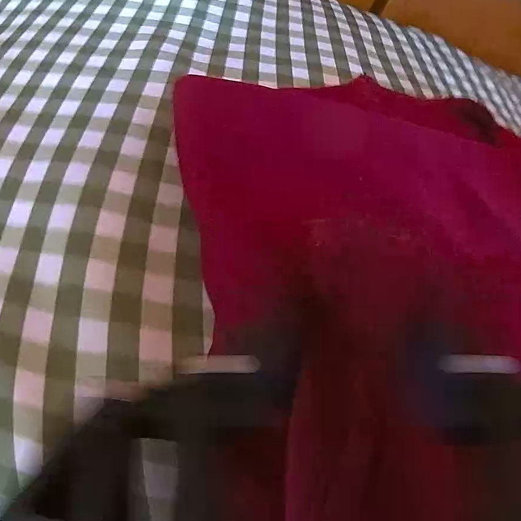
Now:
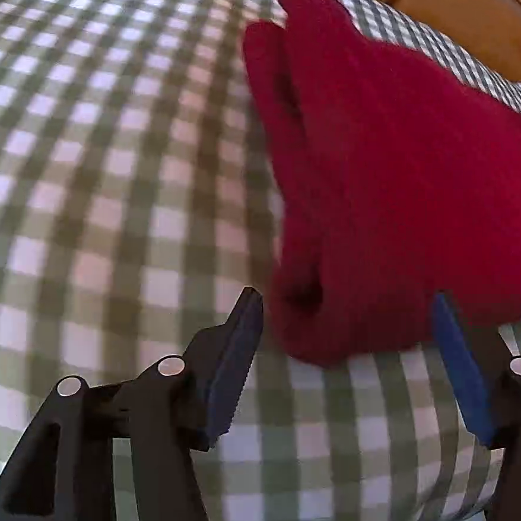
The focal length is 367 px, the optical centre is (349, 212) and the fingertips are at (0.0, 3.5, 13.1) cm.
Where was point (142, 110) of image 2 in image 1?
[70, 203]
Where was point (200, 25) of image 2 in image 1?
[142, 83]
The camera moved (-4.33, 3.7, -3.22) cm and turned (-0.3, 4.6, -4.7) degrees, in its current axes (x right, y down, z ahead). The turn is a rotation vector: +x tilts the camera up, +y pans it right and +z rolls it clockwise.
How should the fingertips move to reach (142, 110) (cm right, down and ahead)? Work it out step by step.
Same point in image 1: (70, 203)
Lens distortion: too large to triangulate
Estimated depth: about 17.2 cm
Right of the camera: about -11.3 cm
Down from the camera: about -5.6 cm
From the fingertips = (right, down, depth) - fingertips = (-11.3, -5.6, 17.2) - (0.0, 3.5, 13.1) = (-11.3, -9.1, 4.1) cm
Would the fingertips close on that exact spot? no
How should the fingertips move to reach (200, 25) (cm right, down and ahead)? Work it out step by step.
Same point in image 1: (142, 83)
Lens distortion: too large to triangulate
Estimated depth: about 23.6 cm
Right of the camera: about -11.4 cm
Down from the camera: about -14.2 cm
From the fingertips = (right, down, depth) - fingertips = (-11.4, -14.2, 23.6) - (0.0, 3.5, 13.1) = (-11.4, -17.7, 10.5) cm
Would the fingertips close on that exact spot? no
